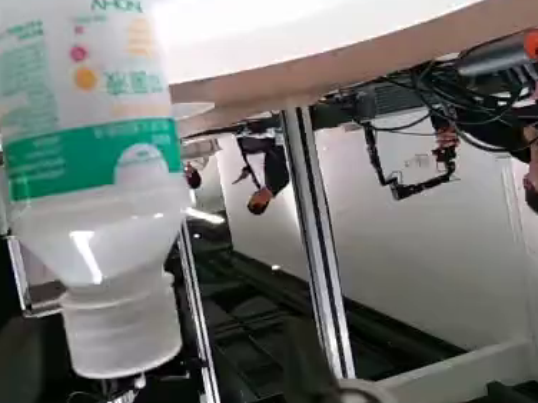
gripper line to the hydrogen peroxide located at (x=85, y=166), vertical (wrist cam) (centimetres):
up: 5
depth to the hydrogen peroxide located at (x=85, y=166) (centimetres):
13
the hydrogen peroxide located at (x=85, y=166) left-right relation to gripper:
left
